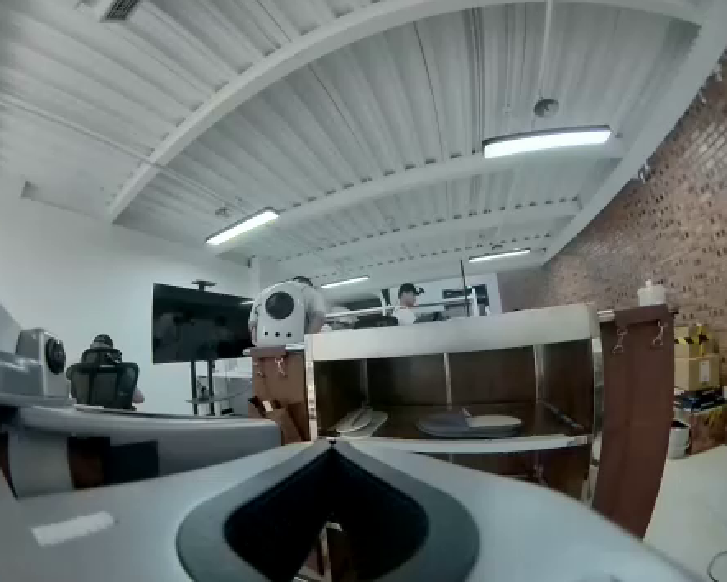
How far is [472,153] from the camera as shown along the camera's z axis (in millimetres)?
2461

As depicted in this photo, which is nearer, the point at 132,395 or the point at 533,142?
the point at 132,395

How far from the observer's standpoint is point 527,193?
10.506 feet

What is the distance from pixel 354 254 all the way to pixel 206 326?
3.06 m

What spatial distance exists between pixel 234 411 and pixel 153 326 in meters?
2.42

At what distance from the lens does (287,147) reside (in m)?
2.15

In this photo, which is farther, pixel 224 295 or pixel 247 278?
pixel 247 278

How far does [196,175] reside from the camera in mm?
2178

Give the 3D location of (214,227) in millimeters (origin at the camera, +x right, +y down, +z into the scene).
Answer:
(-2182, -995, 3276)

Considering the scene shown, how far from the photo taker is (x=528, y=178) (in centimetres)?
285.2

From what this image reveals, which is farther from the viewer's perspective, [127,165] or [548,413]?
[127,165]

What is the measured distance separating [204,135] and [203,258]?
2.28 meters

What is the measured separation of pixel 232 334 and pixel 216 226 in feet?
5.95

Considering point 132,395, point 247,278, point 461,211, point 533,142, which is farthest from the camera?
point 247,278

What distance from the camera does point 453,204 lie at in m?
3.50

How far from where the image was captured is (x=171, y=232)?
117.57 inches

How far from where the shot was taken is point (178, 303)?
190.7 cm

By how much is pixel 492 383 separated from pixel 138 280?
12.228ft

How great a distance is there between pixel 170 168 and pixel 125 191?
22.97 inches

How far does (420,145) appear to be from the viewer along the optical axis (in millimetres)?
2344

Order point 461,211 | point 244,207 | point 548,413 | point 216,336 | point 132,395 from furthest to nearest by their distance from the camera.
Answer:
point 461,211, point 244,207, point 216,336, point 132,395, point 548,413

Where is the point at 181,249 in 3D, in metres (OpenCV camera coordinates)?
(-2.691, -0.698, 3.139)

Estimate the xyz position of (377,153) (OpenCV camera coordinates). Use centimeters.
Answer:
(16.2, -140.5, 241.4)
